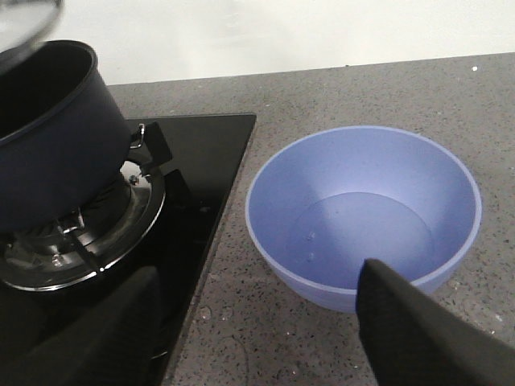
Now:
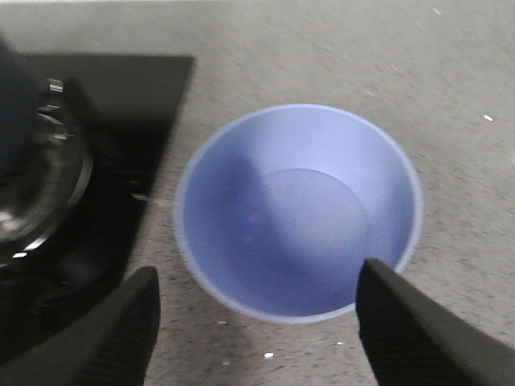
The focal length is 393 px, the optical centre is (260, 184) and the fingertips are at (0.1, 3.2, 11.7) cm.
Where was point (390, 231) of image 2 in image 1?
[451, 240]
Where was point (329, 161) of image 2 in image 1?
[386, 182]
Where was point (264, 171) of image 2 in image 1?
[322, 195]
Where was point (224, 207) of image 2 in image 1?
[286, 225]
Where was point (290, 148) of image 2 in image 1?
[346, 171]
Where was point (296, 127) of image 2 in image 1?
[352, 149]
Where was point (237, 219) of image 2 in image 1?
[299, 237]
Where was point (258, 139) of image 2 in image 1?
[316, 162]
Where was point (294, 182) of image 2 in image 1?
[352, 204]
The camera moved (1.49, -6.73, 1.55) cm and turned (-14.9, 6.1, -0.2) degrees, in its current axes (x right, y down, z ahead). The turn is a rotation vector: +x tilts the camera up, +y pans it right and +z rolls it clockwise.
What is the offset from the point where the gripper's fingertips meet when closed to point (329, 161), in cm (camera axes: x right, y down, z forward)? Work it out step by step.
Same point in image 1: (386, 182)
Lens distortion: small
Corrected for the turn = (386, 182) rotated by (14.9, -6.1, 0.2) degrees = (345, 79)
Disparity in y = 79 - 161 = -82 px
Pixels from centre = 79 - 184 = -105 px
Depth = (focal length * move down - pixels from centre * move ahead) / disparity = (393 * (-6.73) - (-105) * 1.55) / (-82) = (-2644.89 - (-162.75)) / (-82) = -2482.14 / (-82) = 30.3 cm
Right of the camera = (x - centre x) * depth / focal length = (329 - 260) * 30.3 / 393 = 5.3 cm
Down from the camera = (y - centre y) * depth / focal length = (161 - 184) * 30.3 / 393 = -1.8 cm
Offset = (right, down, depth) - fingertips = (5.3, -1.8, 30.3) - (0.1, 3.2, 11.7) = (5.2, -5.0, 18.6) cm
Between the fingers? no
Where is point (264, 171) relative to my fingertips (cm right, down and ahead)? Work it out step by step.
Same point in image 1: (322, 195)
Lens distortion: small
Corrected for the turn = (322, 195) rotated by (14.9, -6.1, 0.2) degrees = (281, 92)
Disparity in y = 92 - 171 = -79 px
Pixels from centre = 92 - 184 = -92 px
Depth = (focal length * move down - pixels from centre * move ahead) / disparity = (393 * (-6.73) - (-92) * 1.55) / (-79) = (-2644.89 - (-142.6)) / (-79) = -2502.29 / (-79) = 31.7 cm
Right of the camera = (x - centre x) * depth / focal length = (264 - 260) * 31.7 / 393 = 0.3 cm
Down from the camera = (y - centre y) * depth / focal length = (171 - 184) * 31.7 / 393 = -1.0 cm
Offset = (right, down, depth) - fingertips = (0.3, -1.0, 31.7) - (0.1, 3.2, 11.7) = (0.2, -4.2, 20.0) cm
Between the fingers? no
